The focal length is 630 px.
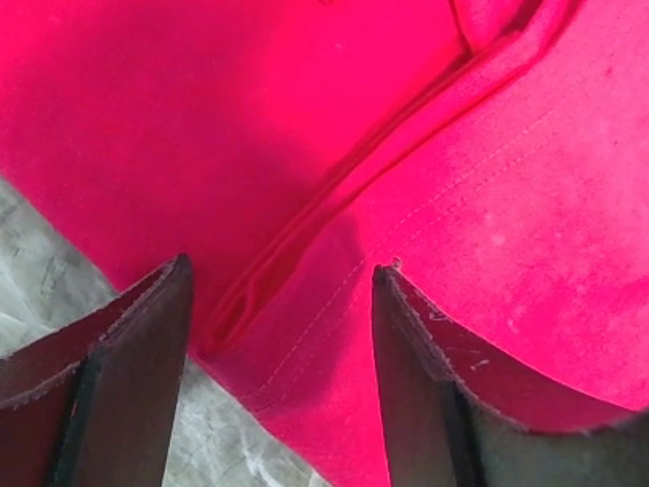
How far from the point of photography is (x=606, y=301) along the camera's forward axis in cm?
20.0

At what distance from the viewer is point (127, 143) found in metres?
0.14

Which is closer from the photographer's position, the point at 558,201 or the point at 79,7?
the point at 79,7

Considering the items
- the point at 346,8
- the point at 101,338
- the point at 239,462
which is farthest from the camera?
the point at 239,462

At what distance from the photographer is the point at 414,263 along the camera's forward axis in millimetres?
170

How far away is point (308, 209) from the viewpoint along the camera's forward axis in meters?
0.16

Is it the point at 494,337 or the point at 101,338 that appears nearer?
the point at 101,338

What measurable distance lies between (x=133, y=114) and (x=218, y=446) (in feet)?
0.29

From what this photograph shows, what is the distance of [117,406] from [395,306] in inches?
2.00

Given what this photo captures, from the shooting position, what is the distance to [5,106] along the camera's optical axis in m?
0.13

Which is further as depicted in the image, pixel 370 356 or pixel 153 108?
pixel 370 356

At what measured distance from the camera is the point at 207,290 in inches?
6.08

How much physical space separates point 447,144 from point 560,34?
4.5 centimetres

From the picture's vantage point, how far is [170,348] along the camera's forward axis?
128 millimetres

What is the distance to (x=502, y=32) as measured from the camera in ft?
0.55

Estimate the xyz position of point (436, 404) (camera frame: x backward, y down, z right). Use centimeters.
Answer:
(-7.9, 2.0, 1.4)

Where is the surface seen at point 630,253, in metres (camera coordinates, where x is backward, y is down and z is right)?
(-0.201, 0.003, 0.097)

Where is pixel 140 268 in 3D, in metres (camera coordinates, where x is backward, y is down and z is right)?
(-0.149, 0.006, -0.044)

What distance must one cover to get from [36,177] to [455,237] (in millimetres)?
108

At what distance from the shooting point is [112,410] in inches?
3.64

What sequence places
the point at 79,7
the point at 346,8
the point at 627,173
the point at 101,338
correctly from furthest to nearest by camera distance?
the point at 627,173 → the point at 346,8 → the point at 79,7 → the point at 101,338

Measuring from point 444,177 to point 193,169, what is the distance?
0.07 meters

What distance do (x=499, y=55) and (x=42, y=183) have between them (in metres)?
0.12
